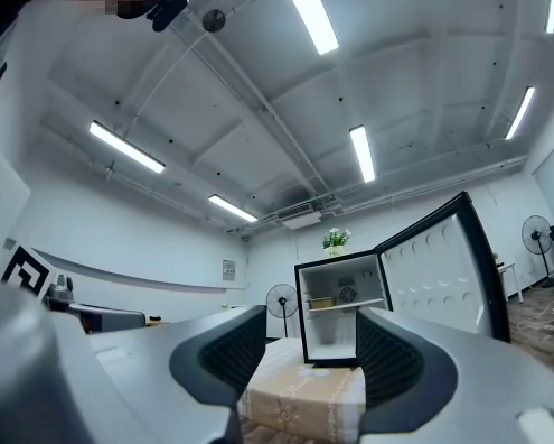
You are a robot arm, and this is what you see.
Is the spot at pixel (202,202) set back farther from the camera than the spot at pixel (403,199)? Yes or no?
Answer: Yes
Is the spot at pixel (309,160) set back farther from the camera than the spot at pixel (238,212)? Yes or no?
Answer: No
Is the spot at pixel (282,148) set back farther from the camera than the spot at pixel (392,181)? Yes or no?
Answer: No
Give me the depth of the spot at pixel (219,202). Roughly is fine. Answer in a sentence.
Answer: That's 3.1m.
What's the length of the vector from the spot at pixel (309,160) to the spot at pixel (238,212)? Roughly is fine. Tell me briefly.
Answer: ~1.7m
